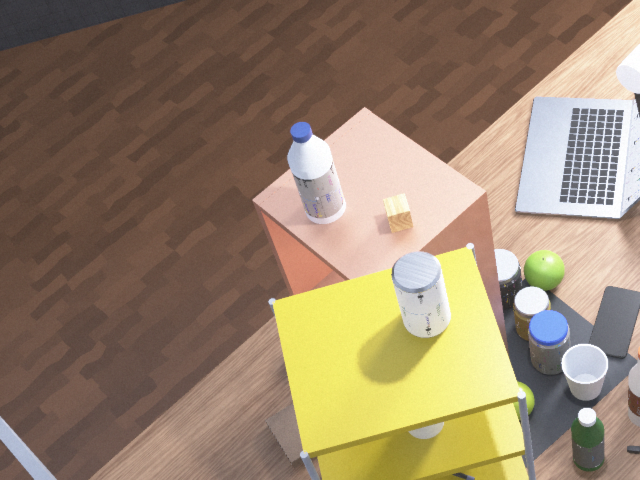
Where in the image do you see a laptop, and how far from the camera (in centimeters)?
(581, 159), 257.3 centimeters

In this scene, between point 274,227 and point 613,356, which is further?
point 613,356

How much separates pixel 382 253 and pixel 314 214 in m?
0.13

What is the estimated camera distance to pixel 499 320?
83.92 inches

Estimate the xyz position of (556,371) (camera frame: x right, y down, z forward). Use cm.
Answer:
(45.5, 25.3, 228.7)

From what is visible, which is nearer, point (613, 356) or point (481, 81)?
point (613, 356)

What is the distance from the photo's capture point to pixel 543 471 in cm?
219.2

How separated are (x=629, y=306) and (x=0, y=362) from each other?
2.08 metres

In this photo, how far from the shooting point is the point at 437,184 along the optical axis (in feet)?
6.13

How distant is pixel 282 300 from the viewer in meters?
1.72

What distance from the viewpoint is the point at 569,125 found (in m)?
2.63

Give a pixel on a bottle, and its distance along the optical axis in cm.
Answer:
(315, 176), 177.2 cm

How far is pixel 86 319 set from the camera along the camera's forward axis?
3.69 meters

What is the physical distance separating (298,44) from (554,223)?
1912 millimetres

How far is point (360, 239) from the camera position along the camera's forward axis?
6.020 ft

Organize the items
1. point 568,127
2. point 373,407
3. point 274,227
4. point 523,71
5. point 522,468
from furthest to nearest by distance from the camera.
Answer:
point 523,71 > point 568,127 > point 274,227 > point 522,468 > point 373,407

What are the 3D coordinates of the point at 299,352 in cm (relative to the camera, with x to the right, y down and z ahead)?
(-2.9, 15.7, 166.1)

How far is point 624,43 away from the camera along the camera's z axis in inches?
108.63

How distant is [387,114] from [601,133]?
4.592 ft
